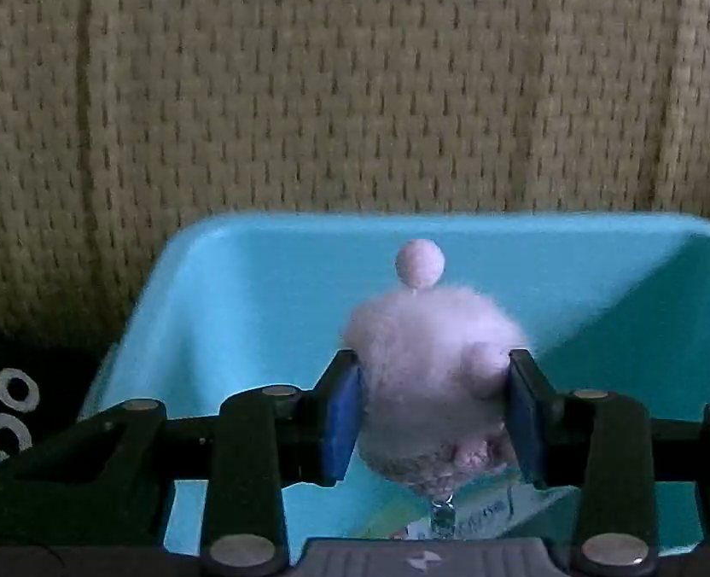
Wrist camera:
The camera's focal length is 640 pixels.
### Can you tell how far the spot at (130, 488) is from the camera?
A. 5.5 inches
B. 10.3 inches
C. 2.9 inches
C.

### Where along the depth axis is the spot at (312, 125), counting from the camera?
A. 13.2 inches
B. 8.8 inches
A.

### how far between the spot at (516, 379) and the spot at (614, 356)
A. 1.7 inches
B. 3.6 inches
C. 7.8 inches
C.

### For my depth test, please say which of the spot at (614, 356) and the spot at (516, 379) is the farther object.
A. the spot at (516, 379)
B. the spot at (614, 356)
B.

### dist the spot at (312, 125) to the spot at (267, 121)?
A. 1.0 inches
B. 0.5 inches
A.

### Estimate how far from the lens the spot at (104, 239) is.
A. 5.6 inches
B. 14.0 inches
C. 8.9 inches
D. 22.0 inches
B.

